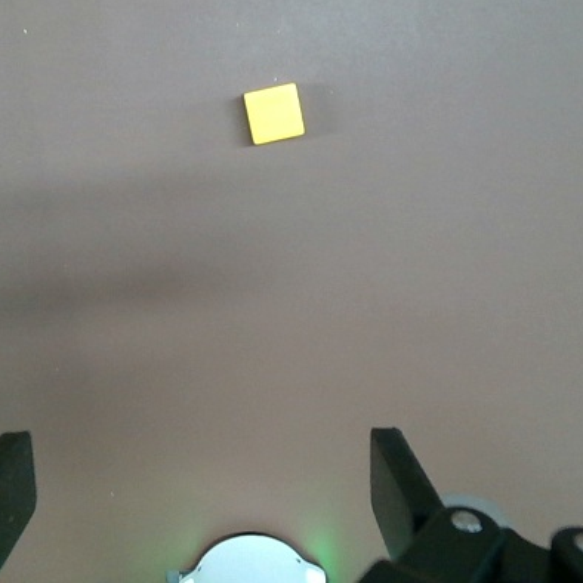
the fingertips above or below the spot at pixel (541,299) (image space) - Below.
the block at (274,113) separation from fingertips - 16.9 inches.
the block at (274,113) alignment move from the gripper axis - 1.9 inches to the right, 5.0 inches up.
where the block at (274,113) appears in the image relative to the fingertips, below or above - Above.
